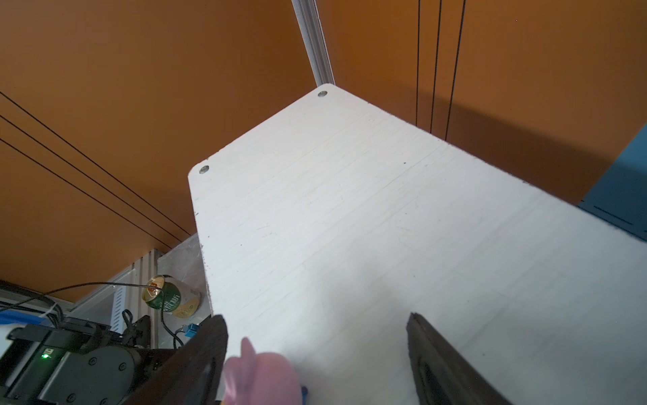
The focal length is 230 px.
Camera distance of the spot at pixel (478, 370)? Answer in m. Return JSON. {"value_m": 0.093}
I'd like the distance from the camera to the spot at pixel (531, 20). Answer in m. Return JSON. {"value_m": 0.242}
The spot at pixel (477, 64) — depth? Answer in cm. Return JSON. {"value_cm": 31.4}
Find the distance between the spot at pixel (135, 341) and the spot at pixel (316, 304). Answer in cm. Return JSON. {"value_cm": 65.9}
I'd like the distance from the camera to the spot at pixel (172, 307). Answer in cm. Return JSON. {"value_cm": 50.3}
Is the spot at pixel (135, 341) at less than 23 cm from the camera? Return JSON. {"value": false}
